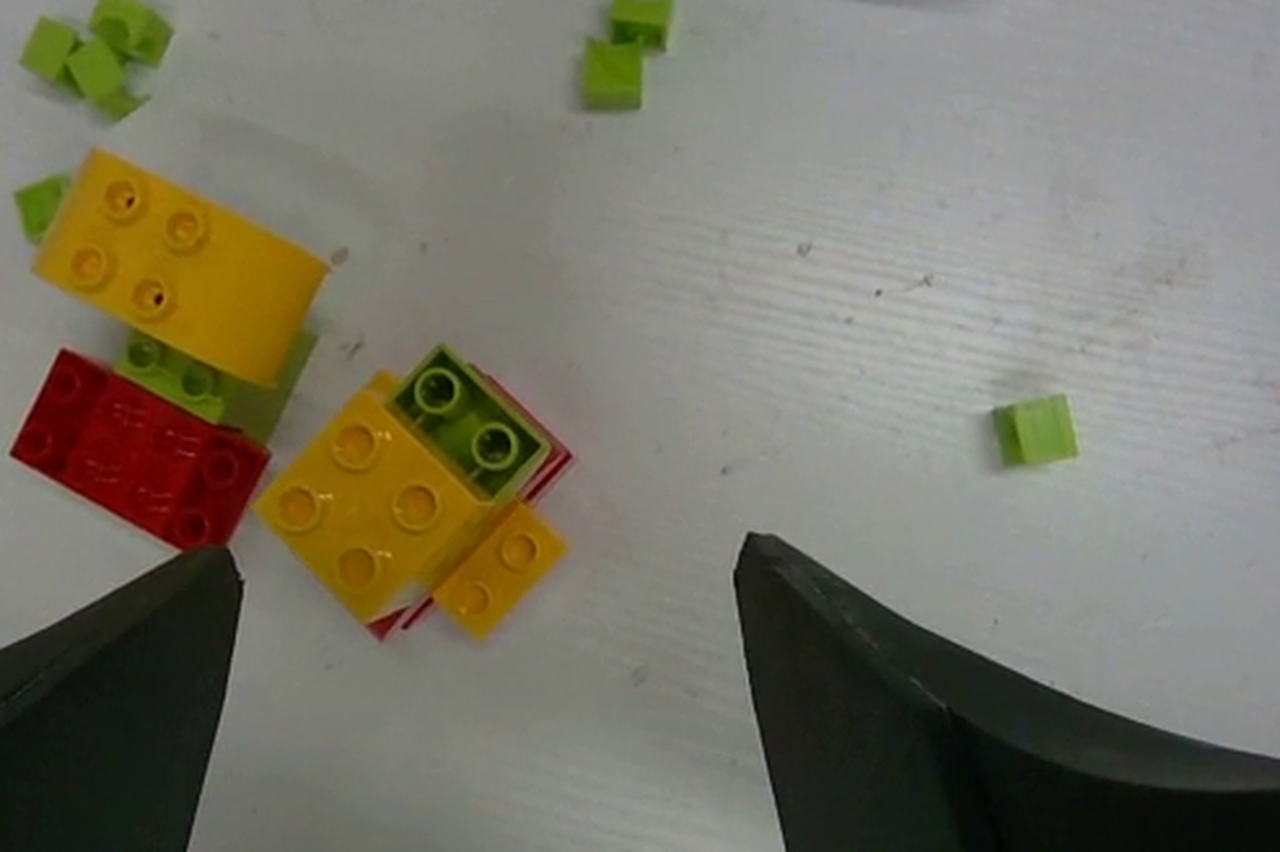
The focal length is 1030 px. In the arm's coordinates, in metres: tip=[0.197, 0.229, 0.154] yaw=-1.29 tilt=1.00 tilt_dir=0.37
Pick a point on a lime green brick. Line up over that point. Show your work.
Lime green brick: pixel (128, 22)
Where the gripper would land: (556, 558)
Offset right in the image ≈ -0.122 m
Offset up in the image ≈ 0.153 m
Image right, in the arm's axes = (cos(yaw), sin(yaw)) = (cos(-1.29), sin(-1.29)) = (0.277, -0.961)
Image up, in the arm's axes = (-sin(yaw), cos(yaw)) = (0.961, 0.277)
Move = offset right × image right + offset up × image up = -0.122 × (0.277, -0.961) + 0.153 × (0.961, 0.277) = (0.113, 0.160) m
New position = tip + move = (0.197, 0.229) + (0.113, 0.160) = (0.310, 0.389) m
Length of the move = √(0.113² + 0.160²) = 0.196 m
Lined up before the move (within 0.02 m)? 0.196 ≥ 0.02, so no
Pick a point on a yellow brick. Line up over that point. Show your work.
Yellow brick: pixel (148, 252)
Where the gripper would land: (556, 558)
Offset right in the image ≈ -0.082 m
Offset up in the image ≈ 0.066 m
Image right, in the arm's axes = (cos(yaw), sin(yaw)) = (cos(-1.29), sin(-1.29)) = (0.277, -0.961)
Image up, in the arm's axes = (-sin(yaw), cos(yaw)) = (0.961, 0.277)
Move = offset right × image right + offset up × image up = -0.082 × (0.277, -0.961) + 0.066 × (0.961, 0.277) = (0.041, 0.097) m
New position = tip + move = (0.197, 0.229) + (0.041, 0.097) = (0.238, 0.326) m
Length of the move = √(0.041² + 0.097²) = 0.105 m
Lined up before the move (within 0.02 m)? 0.105 ≥ 0.02, so no
